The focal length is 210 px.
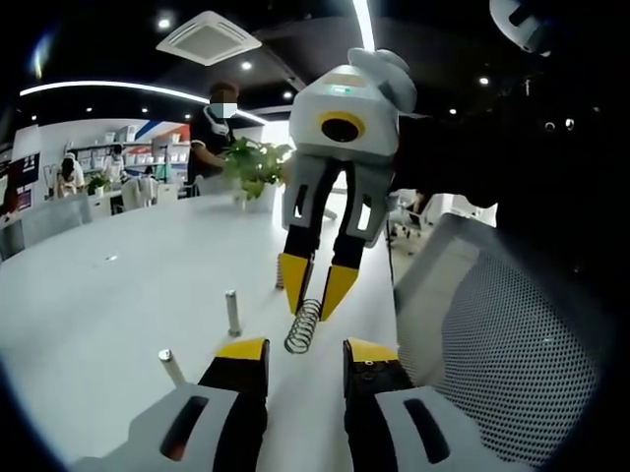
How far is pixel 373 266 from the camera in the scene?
438 mm

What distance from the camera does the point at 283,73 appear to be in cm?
291.2

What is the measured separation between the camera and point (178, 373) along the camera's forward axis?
0.114 m

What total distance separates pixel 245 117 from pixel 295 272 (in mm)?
5905

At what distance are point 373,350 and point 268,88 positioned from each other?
497.2cm

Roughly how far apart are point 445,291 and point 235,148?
2.807 feet

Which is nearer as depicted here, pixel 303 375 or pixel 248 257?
pixel 303 375

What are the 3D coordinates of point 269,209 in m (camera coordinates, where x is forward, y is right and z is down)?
(0.888, -0.191, -0.147)

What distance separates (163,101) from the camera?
2.787 metres

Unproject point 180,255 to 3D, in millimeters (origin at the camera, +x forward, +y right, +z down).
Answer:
(391, -290, 25)

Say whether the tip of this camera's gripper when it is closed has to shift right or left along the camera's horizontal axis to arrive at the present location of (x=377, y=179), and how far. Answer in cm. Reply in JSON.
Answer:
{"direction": "right", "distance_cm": 4.6}

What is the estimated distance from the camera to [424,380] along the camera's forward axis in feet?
0.538

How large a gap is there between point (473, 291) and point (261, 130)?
228.89 inches

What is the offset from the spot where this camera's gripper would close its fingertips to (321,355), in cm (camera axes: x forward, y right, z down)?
(8.7, 0.5, 6.2)

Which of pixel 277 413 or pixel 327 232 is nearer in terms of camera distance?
pixel 277 413

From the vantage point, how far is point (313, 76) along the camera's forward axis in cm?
307.1

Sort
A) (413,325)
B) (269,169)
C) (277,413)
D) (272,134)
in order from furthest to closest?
(272,134) → (269,169) → (413,325) → (277,413)

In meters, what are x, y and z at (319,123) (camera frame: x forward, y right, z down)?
(0.111, 0.004, -0.072)

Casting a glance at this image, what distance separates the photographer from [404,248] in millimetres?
3108

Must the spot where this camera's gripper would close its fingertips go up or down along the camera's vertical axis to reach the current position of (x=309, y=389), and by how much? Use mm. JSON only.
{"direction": "down", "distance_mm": 76}

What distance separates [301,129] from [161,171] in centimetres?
429.0

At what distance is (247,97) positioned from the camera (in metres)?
3.803

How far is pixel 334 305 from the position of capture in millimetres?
150

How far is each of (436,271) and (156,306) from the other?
0.413 m

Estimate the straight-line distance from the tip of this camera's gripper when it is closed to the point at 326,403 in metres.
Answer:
0.087

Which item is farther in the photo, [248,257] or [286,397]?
[248,257]

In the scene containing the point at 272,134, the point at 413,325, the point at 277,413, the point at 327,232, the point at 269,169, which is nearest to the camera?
the point at 277,413
